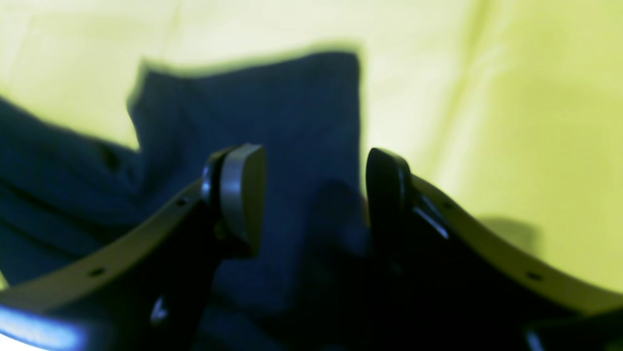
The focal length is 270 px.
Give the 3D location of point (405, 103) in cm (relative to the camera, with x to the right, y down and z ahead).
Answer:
(6.2, -4.8, 17.8)

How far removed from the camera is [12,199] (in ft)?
0.756

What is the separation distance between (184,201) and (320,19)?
179 mm

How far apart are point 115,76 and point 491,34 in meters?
0.307

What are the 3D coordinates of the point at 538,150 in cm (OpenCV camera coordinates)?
(13.2, -1.5, 15.5)

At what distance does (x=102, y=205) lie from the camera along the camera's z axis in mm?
225

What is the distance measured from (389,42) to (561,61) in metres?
0.103

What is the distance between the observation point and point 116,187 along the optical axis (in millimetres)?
226

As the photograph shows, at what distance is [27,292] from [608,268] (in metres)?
0.230

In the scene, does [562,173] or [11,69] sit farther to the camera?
[11,69]

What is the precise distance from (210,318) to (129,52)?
0.241 meters

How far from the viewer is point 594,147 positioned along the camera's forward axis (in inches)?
5.83

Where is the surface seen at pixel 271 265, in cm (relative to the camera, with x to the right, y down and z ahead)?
(-2.8, 6.2, 18.5)

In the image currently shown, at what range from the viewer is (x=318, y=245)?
0.585 ft

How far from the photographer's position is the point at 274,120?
201 mm

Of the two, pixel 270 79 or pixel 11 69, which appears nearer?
pixel 270 79

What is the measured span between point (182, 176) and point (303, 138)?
4.20 inches

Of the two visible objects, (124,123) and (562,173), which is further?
(124,123)

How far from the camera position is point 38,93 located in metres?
0.269

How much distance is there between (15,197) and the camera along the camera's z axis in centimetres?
23.1

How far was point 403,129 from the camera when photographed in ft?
0.577
